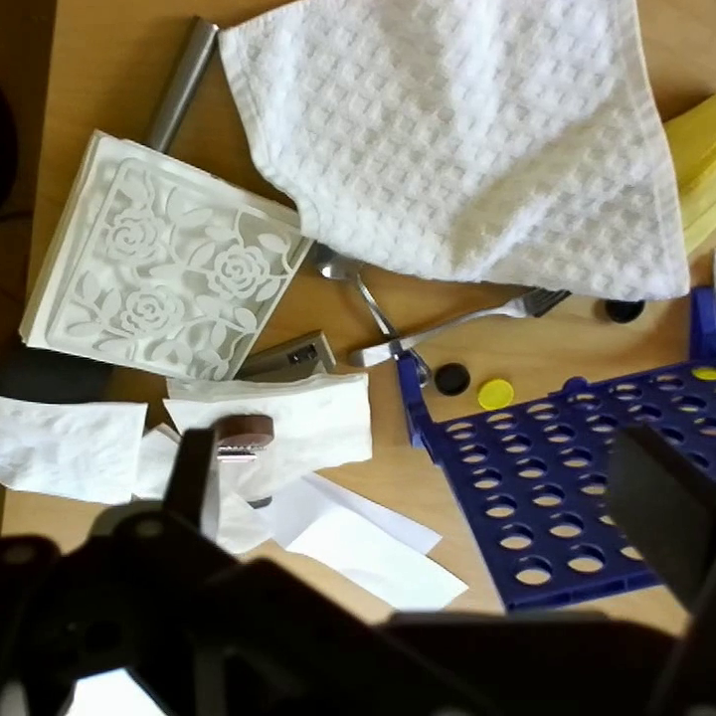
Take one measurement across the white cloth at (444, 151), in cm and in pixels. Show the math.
True size ≈ 30.5 cm
Opposite edges: (250, 151), (669, 151)
Apparent size = 669 - 250 = 419 px
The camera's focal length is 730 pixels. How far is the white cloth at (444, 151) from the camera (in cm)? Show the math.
Depth = focal length × true size / apparent size = 730 × 30.5 / 419 = 53.1 cm
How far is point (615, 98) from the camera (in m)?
0.533
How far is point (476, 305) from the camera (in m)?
0.642
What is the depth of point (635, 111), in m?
0.527
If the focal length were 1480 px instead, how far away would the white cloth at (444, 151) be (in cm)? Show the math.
Depth = focal length × true size / apparent size = 1480 × 30.5 / 419 = 107.7 cm
